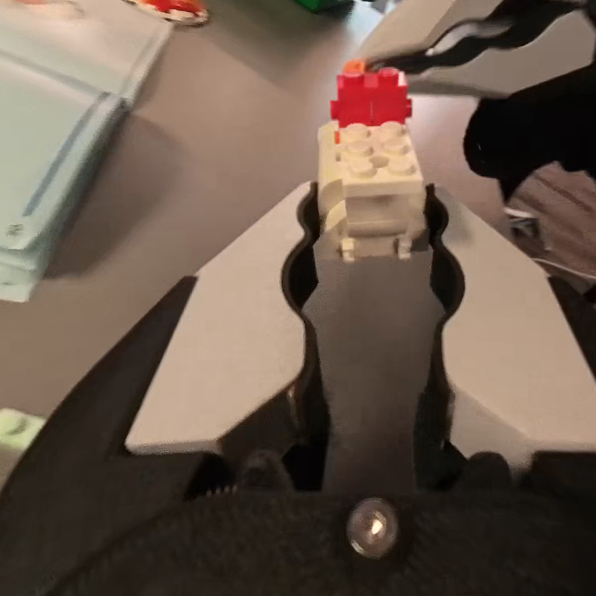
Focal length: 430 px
Estimate how far from the lens the spot at (360, 150) is.
0.096 meters.

In terms of distance to the camera, which is greater: the model @ (371, 179) or the spot at (254, 29)?
The spot at (254, 29).

Is the spot at (42, 211) less than 0.4 meters from the camera? True or false?
True.

